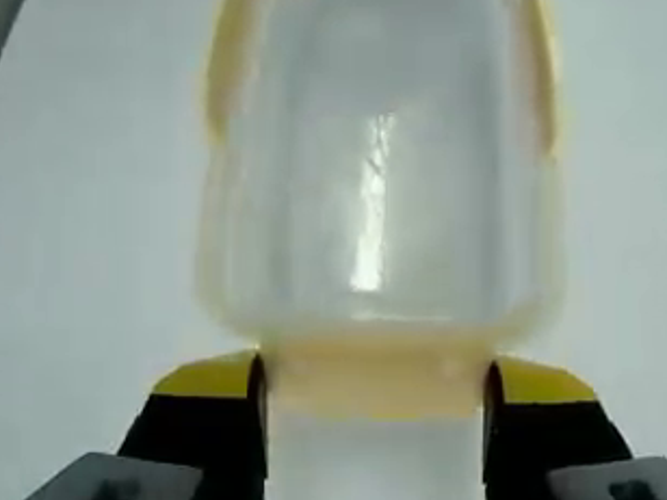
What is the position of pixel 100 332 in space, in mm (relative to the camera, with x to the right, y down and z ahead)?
(-125, 50, 225)

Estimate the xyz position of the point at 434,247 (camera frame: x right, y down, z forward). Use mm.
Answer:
(46, 0, 210)

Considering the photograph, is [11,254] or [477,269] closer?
[477,269]

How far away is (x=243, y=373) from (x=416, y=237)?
0.126 m

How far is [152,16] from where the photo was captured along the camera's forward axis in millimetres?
251

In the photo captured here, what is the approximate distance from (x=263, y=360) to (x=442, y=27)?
17.1cm

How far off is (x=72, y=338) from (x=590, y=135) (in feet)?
1.014

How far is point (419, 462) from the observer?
0.673 feet

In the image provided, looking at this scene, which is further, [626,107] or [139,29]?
[139,29]

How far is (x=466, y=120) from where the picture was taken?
0.212 meters

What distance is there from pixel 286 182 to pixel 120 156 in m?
0.102

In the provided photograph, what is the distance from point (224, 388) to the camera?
0.097m

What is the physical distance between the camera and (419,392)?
120 mm

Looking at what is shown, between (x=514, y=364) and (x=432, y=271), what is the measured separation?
103 mm

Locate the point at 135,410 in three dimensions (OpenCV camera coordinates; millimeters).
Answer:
(-104, 89, 219)

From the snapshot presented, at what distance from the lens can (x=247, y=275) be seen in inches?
8.67

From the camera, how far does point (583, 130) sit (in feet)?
0.722

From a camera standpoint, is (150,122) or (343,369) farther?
(150,122)

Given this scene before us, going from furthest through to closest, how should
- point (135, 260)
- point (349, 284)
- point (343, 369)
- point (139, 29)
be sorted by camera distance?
1. point (139, 29)
2. point (135, 260)
3. point (349, 284)
4. point (343, 369)

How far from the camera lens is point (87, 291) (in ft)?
0.750

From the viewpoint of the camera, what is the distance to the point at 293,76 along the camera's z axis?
0.226m

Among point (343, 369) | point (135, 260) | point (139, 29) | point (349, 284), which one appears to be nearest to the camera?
point (343, 369)

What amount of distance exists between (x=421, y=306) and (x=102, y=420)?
0.180m
